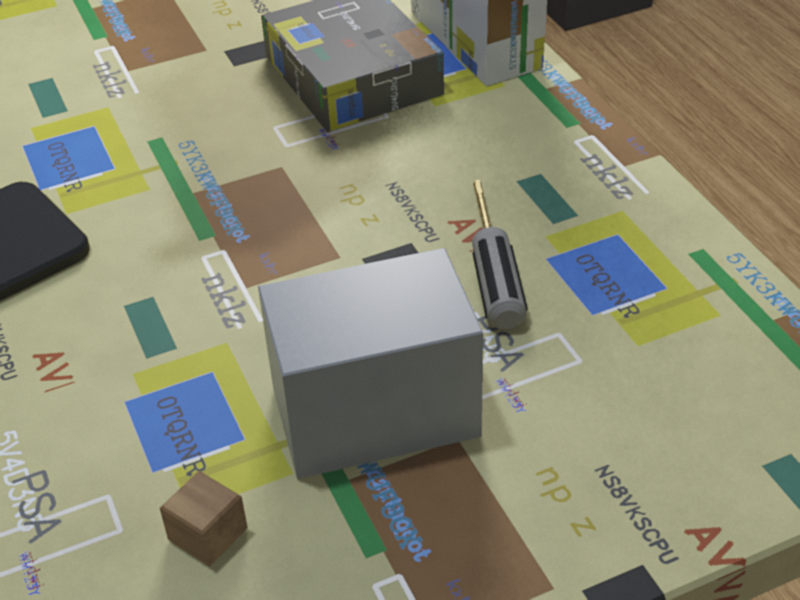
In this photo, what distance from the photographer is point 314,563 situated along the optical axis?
46.0cm

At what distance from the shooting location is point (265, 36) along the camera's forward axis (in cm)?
69.6

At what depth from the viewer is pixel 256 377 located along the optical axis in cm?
52.9

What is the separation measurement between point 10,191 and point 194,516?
0.24 meters

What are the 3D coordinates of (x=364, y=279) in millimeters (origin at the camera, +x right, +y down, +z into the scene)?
(-14, -8, 483)

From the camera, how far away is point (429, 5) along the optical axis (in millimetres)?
712

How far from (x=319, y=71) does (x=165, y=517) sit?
277mm

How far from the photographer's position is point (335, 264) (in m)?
0.58

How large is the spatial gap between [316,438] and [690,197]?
0.24 metres

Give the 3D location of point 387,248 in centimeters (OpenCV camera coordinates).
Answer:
(-0.6, -2.4, 58.7)

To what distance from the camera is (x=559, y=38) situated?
2194 millimetres

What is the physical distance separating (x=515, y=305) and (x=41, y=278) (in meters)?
0.22

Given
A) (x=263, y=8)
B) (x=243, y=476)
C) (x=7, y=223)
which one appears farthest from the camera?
(x=263, y=8)

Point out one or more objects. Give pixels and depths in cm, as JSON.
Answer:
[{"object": "box", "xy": [352, 58], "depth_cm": 65.5}, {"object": "cube", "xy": [204, 518], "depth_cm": 45.0}]

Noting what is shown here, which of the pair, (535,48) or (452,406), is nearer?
(452,406)

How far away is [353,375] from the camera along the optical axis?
45.7 centimetres

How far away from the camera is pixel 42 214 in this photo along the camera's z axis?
0.60 metres
